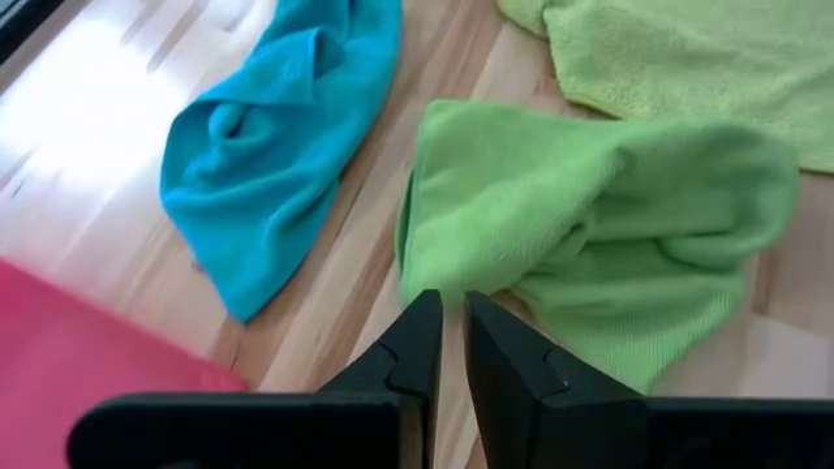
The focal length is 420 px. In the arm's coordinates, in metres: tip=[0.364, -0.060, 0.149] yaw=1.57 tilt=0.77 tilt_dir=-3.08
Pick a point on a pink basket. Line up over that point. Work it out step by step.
Pink basket: at (65, 365)
Going straight down, the gripper lands at: (454, 378)
Gap right in the image ≈ -0.252 m
Gap up in the image ≈ 0.008 m
Image right, in the arm's axes = (cos(yaw), sin(yaw)) = (cos(1.57), sin(1.57)) = (0.001, 1.000)
Image up, in the arm's axes = (-sin(yaw), cos(yaw)) = (-1.000, 0.001)
Move = gap right · image right + gap up · image up = -0.252 · (0.001, 1.000) + 0.008 · (-1.000, 0.001) = (-0.008, -0.252) m
Target = tip + move = (0.364, -0.060) + (-0.008, -0.252) = (0.356, -0.312) m
Distance to move = √((-0.008)² + (-0.252)²) = 0.252 m
Lined up to begin with (within 0.02 m)? 0.252 ≥ 0.02, so no
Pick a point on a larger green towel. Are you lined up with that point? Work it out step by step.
Larger green towel: at (678, 52)
Going straight down, the gripper lands at: (454, 378)
Gap right in the image ≈ 0.187 m
Gap up in the image ≈ 0.245 m
Image right, in the arm's axes = (cos(yaw), sin(yaw)) = (cos(1.57), sin(1.57)) = (0.001, 1.000)
Image up, in the arm's axes = (-sin(yaw), cos(yaw)) = (-1.000, 0.001)
Move = gap right · image right + gap up · image up = 0.187 · (0.001, 1.000) + 0.245 · (-1.000, 0.001) = (-0.245, 0.187) m
Target = tip + move = (0.364, -0.060) + (-0.245, 0.187) = (0.119, 0.127) m
Distance to move = √((-0.245)² + 0.187²) = 0.308 m
Lined up (within 0.02 m)? 0.308 ≥ 0.02, so no
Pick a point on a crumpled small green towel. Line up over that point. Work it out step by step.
Crumpled small green towel: at (593, 228)
Going straight down, the gripper lands at: (454, 378)
Gap right in the image ≈ 0.083 m
Gap up in the image ≈ 0.078 m
Image right, in the arm's axes = (cos(yaw), sin(yaw)) = (cos(1.57), sin(1.57)) = (0.001, 1.000)
Image up, in the arm's axes = (-sin(yaw), cos(yaw)) = (-1.000, 0.001)
Move = gap right · image right + gap up · image up = 0.083 · (0.001, 1.000) + 0.078 · (-1.000, 0.001) = (-0.078, 0.083) m
Target = tip + move = (0.364, -0.060) + (-0.078, 0.083) = (0.286, 0.023) m
Distance to move = √((-0.078)² + 0.083²) = 0.114 m
Lined up to begin with (within 0.02 m)? 0.114 ≥ 0.02, so no
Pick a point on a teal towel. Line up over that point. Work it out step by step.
Teal towel: at (267, 156)
Going straight down, the gripper lands at: (454, 378)
Gap right in the image ≈ -0.131 m
Gap up in the image ≈ 0.152 m
Image right, in the arm's axes = (cos(yaw), sin(yaw)) = (cos(1.57), sin(1.57)) = (0.001, 1.000)
Image up, in the arm's axes = (-sin(yaw), cos(yaw)) = (-1.000, 0.001)
Move = gap right · image right + gap up · image up = -0.131 · (0.001, 1.000) + 0.152 · (-1.000, 0.001) = (-0.152, -0.131) m
Target = tip + move = (0.364, -0.060) + (-0.152, -0.131) = (0.212, -0.191) m
Distance to move = √((-0.152)² + (-0.131)²) = 0.201 m
Lined up to begin with (within 0.02 m)? 0.201 ≥ 0.02, so no
